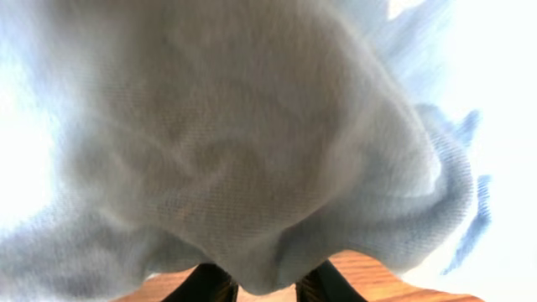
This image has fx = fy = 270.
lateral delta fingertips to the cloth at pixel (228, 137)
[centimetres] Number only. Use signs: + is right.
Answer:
-1.1
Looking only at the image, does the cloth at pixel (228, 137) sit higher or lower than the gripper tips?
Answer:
higher
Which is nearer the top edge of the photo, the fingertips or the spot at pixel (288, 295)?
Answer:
the fingertips
